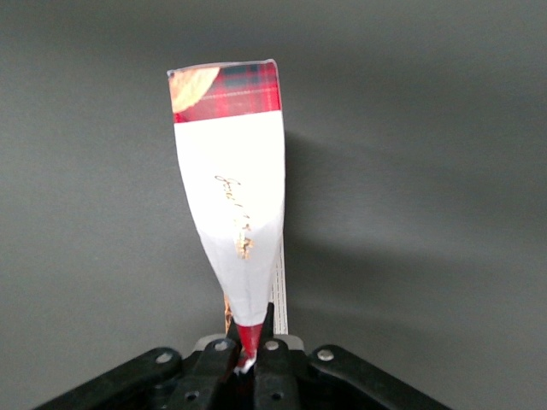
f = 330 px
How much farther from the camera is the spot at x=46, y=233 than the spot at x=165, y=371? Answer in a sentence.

The spot at x=46, y=233 sits 14.0 centimeters further back.

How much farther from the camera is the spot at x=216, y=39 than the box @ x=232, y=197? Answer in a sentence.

The spot at x=216, y=39 sits 12.1 centimeters further back.

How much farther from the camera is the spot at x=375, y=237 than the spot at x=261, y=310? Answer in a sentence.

The spot at x=375, y=237 sits 10.0 centimeters further back.

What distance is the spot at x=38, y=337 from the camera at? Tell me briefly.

Around 24.1 centimeters.

